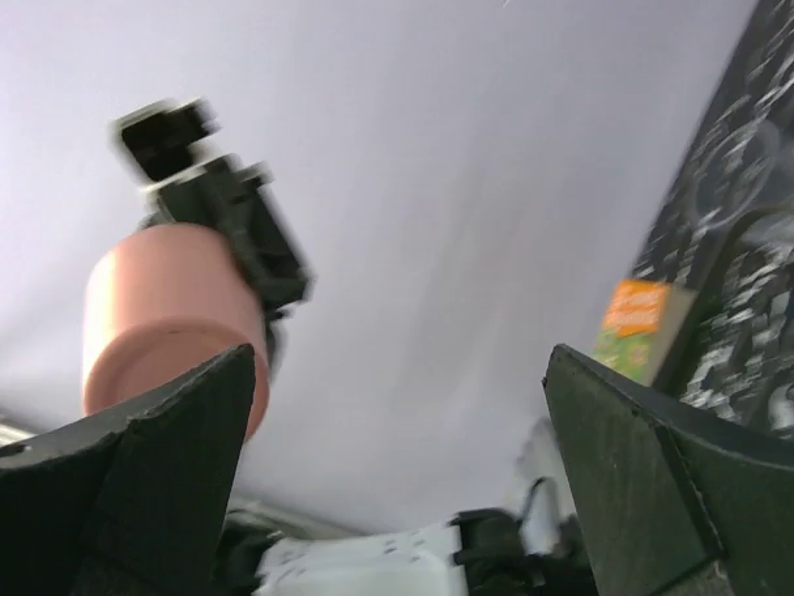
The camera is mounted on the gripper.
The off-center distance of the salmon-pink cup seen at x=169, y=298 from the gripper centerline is 83 millimeters to the left.
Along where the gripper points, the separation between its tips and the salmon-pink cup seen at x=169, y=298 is 36 millimeters.
